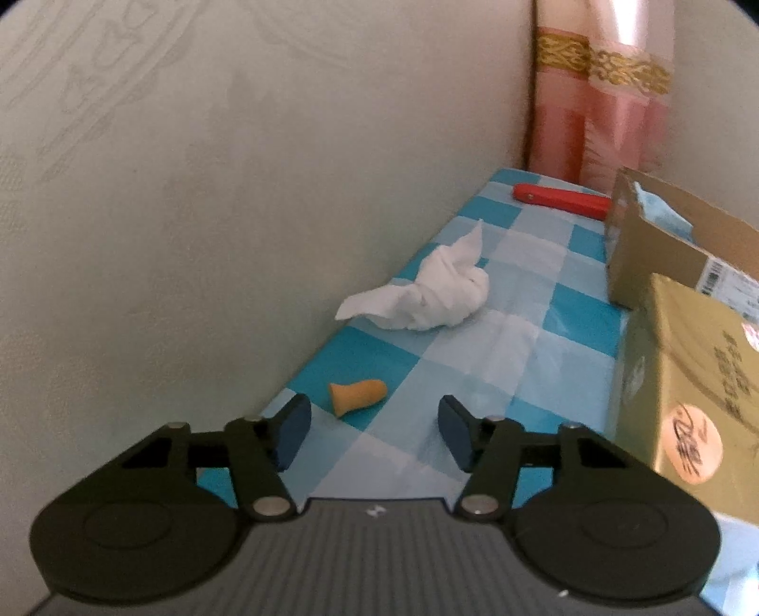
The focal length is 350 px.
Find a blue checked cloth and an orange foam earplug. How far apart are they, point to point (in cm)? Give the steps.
Blue checked cloth: at (532, 360), depth ≈ 18.7 cm
Orange foam earplug: at (358, 396), depth ≈ 16.8 cm
Offset in the image plane ≈ 9.9 cm
Depth offset = 18.7 - 16.8 = 1.9 cm
Distance = sqrt(offset in the image plane^2 + depth offset^2) = sqrt(9.9^2 + 1.9^2) = 10.1 cm
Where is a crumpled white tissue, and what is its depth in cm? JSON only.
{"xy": [427, 289], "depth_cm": 19.7}
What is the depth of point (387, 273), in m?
0.247
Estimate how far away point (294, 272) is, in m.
0.167
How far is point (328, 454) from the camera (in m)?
0.155
